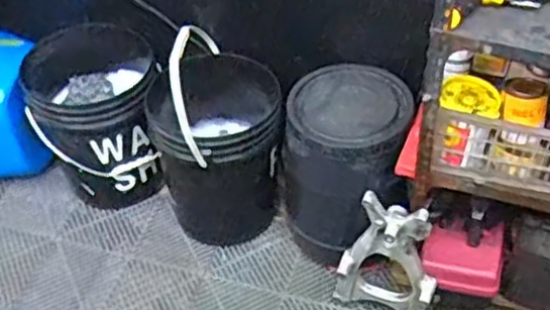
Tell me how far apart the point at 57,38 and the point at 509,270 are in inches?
46.77

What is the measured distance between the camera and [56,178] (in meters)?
1.873

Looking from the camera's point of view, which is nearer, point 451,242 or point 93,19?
point 451,242

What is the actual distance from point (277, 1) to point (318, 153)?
364mm

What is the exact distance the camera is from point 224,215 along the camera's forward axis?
66.54 inches

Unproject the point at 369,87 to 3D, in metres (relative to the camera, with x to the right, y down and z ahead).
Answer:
(0.203, -0.143, 1.484)

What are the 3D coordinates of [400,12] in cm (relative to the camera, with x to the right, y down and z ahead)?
(25.7, -28.9, 142.0)

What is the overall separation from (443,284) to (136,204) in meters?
0.808

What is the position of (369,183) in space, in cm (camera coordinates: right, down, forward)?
(19.8, 5.9, 144.1)

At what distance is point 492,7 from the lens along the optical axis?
1065 mm

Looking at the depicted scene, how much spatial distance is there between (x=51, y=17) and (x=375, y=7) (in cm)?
77.7

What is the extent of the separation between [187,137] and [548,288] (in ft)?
2.760

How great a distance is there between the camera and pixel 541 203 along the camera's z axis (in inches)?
49.94

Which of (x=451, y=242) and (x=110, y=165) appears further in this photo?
(x=110, y=165)

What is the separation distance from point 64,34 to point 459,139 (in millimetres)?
1011

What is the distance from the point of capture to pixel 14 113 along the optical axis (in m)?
1.734

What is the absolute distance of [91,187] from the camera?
69.59 inches

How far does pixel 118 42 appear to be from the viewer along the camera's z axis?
5.702ft

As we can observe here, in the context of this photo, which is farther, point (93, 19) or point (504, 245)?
point (93, 19)

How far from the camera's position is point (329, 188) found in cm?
147.6

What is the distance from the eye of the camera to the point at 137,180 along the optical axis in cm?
176.2
